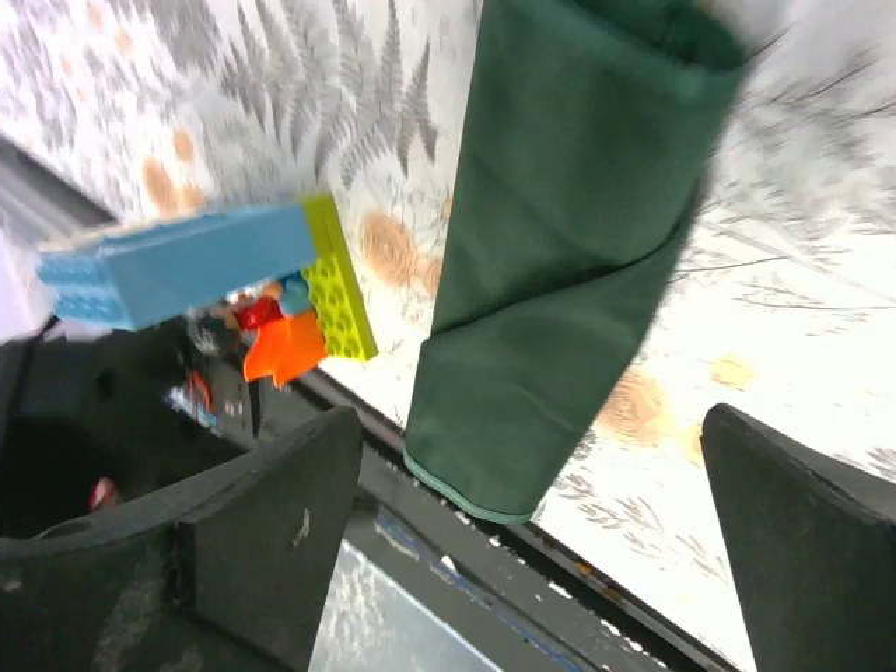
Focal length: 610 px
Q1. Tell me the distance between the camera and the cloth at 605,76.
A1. Around 18.0 cm.

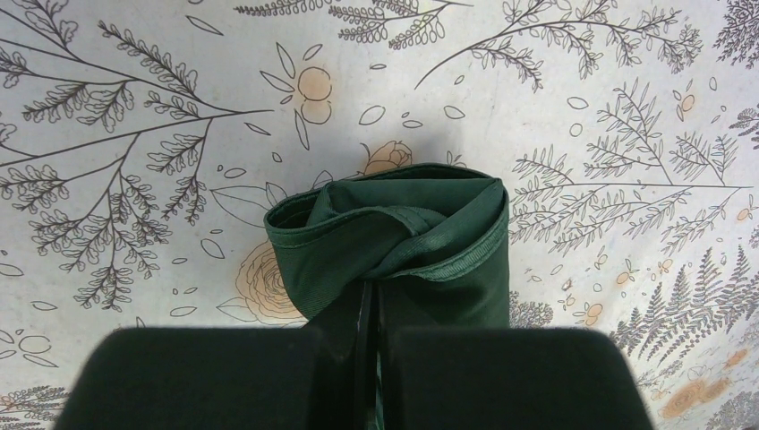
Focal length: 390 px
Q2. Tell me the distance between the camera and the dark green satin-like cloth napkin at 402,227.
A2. Around 11.4 cm.

